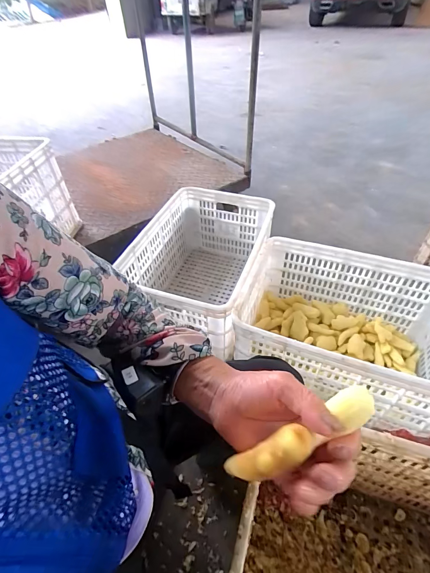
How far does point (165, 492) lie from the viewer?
2.278 ft

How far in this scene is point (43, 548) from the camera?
0.722 feet

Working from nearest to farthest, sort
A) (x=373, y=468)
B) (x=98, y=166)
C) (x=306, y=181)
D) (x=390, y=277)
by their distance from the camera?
1. (x=373, y=468)
2. (x=390, y=277)
3. (x=98, y=166)
4. (x=306, y=181)

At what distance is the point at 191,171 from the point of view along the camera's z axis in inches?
51.29

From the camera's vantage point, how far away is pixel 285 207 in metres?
1.41

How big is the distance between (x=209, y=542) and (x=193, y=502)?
77mm

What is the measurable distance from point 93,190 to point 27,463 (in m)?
1.21

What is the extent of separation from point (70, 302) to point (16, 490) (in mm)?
144

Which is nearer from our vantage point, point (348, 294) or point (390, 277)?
point (390, 277)

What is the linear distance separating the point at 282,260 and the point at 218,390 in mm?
708

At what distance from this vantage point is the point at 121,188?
4.066 feet

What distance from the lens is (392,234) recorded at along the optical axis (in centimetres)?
128.0

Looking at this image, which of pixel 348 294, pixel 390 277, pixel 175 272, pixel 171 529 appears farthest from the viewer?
pixel 175 272

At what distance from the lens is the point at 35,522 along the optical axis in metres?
0.23

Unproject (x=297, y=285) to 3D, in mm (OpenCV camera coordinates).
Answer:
(268, -2, 982)

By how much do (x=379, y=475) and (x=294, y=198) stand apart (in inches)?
47.59

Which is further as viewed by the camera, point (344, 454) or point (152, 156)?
point (152, 156)

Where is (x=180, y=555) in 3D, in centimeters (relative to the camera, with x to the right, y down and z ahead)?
(-7.1, 55.6, 62.0)

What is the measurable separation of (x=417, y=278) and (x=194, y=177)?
34.93 inches

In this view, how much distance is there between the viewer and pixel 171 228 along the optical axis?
1.08 m

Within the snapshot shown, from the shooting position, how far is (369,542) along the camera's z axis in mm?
606

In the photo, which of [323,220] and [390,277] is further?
[323,220]

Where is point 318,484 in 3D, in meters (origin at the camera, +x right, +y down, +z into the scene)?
(0.073, 0.138, 0.210)
